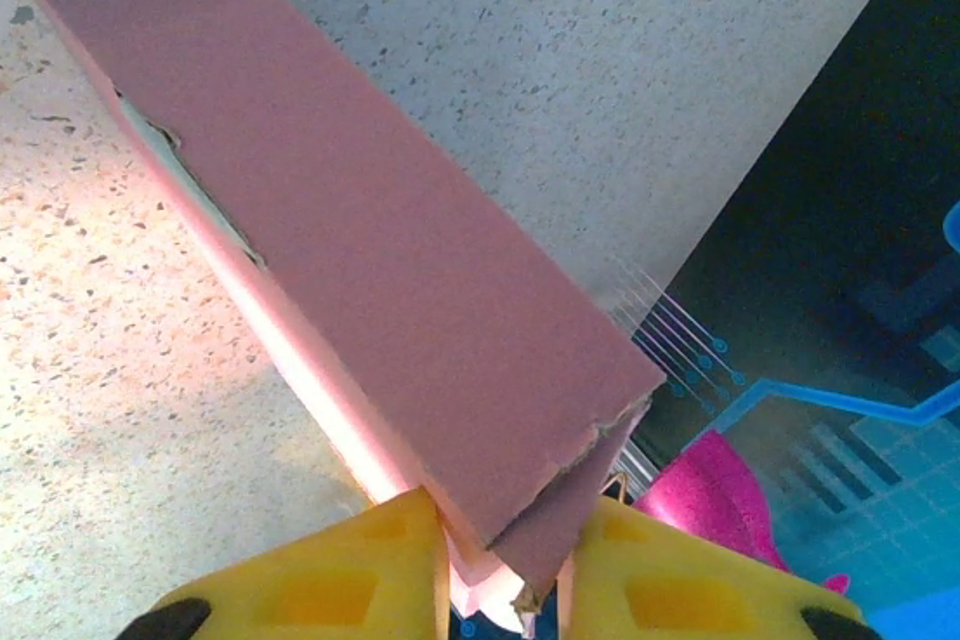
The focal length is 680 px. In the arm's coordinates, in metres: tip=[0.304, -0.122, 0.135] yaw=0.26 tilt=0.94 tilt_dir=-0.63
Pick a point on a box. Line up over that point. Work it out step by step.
Box: pixel (337, 217)
Where the gripper would land: (88, 15)
Offset right in the picture ≈ 0.009 m
Offset up in the picture ≈ 0.020 m, ignoring height (the point only appears below the landing spot because of the viewpoint)
Picture right, in the arm's axes = (cos(yaw), sin(yaw)) = (cos(0.26), sin(0.26)) = (0.966, 0.257)
Picture up, in the arm's axes = (-sin(yaw), cos(yaw)) = (-0.257, 0.966)
Move = offset right × picture right + offset up × picture up = 0.009 × (0.966, 0.257) + 0.020 × (-0.257, 0.966) = (0.004, 0.022) m
Goal = tip + move = (0.304, -0.122) + (0.004, 0.022) = (0.308, -0.100) m
Distance to move = √(0.004² + 0.022²) = 0.022 m
Lined up before the move (within 0.02 m)? 0.022 ≥ 0.02, so no
